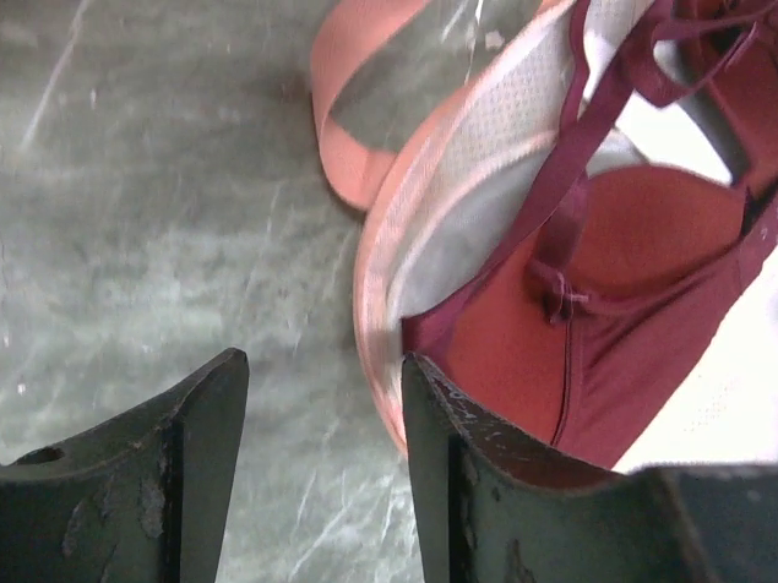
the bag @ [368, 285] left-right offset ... Right: 1.3 centimeters.
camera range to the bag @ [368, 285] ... 17.7 centimeters.
